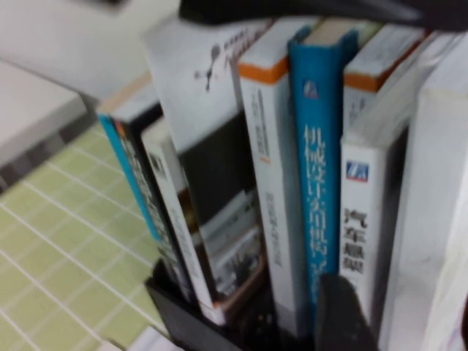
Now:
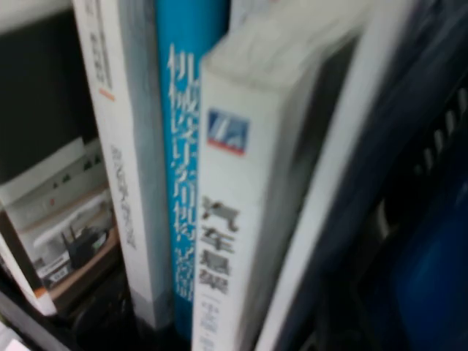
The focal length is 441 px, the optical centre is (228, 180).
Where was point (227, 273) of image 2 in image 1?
[362, 256]
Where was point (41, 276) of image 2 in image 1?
[219, 291]
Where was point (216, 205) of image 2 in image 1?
[352, 212]
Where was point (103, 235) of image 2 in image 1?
[255, 260]
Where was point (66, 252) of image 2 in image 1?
[234, 273]
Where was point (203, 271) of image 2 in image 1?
[346, 259]
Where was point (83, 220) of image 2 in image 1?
[244, 248]
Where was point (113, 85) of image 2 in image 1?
[270, 154]
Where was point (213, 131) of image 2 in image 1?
[349, 172]
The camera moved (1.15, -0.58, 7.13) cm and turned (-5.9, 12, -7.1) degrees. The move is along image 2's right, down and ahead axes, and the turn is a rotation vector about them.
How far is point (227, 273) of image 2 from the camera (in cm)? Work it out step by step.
Match in image 1: (362, 256)
Lens distortion: small
Without the rotation = (362, 256) rotated by (5.9, -12, 7.1) degrees = (258, 217)
Disparity in y = 217 - 273 = -56 px
Pixels from centre = 217 - 180 = 37 px
Depth = (focal length · move down - pixels from centre · move ahead) / disparity = (441 · (-0.58) - 37 · 7.13) / (-56) = (-255.78 - 263.81) / (-56) = -519.59 / (-56) = 9.3 cm
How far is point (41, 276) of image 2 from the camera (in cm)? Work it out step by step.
Match in image 1: (219, 291)
Lens distortion: small
Without the rotation = (219, 291) rotated by (5.9, -12, 7.1) degrees = (115, 239)
Disparity in x = 115 - 41 = 74 px
Pixels from centre = 115 - 228 = -113 px
Depth = (focal length · move right - pixels from centre · move ahead) / disparity = (441 · 1.15 - (-113) · 7.13) / 74 = (507.15 - (-805.69)) / 74 = 1312.84 / 74 = 17.7 cm
